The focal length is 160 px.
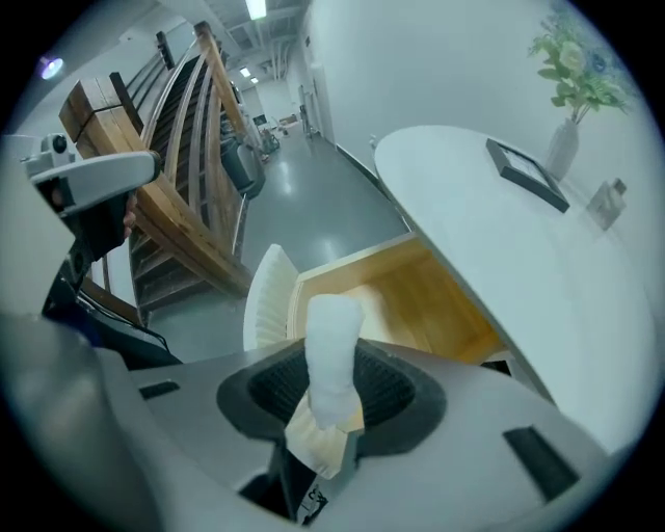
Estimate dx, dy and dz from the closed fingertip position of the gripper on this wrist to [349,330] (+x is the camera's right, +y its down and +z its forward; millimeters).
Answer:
(18, -12, -16)

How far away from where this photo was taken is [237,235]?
1.20 m

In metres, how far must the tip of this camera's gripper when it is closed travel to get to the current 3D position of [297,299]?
0.13

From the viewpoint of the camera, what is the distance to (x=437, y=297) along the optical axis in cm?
27.7

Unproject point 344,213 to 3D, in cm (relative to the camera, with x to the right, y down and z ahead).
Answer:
(10.6, -41.7, 127.2)

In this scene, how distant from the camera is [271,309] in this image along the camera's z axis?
0.589 feet

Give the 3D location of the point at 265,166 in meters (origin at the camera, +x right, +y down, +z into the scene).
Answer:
(-1.091, -1.594, 2.236)

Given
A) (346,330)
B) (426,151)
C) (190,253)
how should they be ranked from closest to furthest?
(346,330)
(426,151)
(190,253)

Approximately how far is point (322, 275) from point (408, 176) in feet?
0.59

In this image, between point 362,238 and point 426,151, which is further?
point 362,238

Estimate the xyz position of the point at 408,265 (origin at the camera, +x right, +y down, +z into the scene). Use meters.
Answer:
(0.166, 0.004, 0.318)

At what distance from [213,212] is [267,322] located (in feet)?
3.73

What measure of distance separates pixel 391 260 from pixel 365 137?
1.48 metres

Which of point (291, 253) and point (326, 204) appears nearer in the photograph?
point (291, 253)

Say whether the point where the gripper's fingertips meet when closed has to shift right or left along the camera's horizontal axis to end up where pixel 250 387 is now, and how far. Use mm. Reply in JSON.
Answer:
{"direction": "left", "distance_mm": 27}

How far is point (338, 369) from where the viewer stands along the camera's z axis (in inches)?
3.64

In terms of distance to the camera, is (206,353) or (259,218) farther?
(259,218)

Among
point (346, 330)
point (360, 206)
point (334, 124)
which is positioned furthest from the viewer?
point (334, 124)

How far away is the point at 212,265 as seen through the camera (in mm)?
671

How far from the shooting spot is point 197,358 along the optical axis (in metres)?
0.79

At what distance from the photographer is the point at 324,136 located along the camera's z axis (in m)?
2.50

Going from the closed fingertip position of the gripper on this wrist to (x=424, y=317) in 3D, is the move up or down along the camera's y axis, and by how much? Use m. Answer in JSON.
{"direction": "down", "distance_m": 0.050}

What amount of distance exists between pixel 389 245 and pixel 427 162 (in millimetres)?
134

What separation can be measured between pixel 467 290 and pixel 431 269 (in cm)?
26.1

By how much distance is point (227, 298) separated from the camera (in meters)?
0.99

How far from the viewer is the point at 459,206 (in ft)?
0.34

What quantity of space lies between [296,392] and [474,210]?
0.620 feet
